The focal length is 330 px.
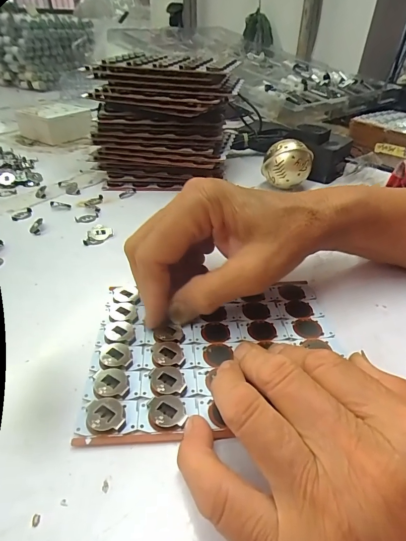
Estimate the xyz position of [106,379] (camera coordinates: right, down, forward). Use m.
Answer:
(-0.052, 0.059, 0.180)

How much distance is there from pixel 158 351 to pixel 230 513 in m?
0.095

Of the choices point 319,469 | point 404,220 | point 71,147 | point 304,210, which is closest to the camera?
point 319,469

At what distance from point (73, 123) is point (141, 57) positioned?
7.20 inches

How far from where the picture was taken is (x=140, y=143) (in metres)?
0.379

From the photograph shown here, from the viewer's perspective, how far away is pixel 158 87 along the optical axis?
1.158 feet

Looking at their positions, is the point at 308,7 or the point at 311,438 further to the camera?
the point at 308,7

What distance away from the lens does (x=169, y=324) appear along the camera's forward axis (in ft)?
0.702

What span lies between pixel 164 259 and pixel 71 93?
0.786 m

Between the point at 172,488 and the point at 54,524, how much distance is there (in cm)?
4.8

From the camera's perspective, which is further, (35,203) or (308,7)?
(308,7)

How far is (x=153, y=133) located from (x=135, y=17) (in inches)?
35.83

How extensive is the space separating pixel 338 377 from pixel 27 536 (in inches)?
5.43

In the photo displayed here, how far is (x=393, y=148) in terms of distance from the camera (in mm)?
463

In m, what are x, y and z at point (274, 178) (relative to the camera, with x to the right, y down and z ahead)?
(0.084, -0.108, 0.390)

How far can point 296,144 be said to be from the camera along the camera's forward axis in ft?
1.235

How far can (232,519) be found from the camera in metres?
0.115

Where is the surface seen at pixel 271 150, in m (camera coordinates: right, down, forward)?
(0.079, -0.138, 0.385)

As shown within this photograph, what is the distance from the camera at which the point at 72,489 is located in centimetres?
14.3

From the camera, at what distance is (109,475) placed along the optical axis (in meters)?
0.147

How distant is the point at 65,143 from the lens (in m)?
0.521

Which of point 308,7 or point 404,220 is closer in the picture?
point 404,220

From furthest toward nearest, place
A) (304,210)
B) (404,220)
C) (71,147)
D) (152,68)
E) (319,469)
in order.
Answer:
(71,147)
(152,68)
(404,220)
(304,210)
(319,469)
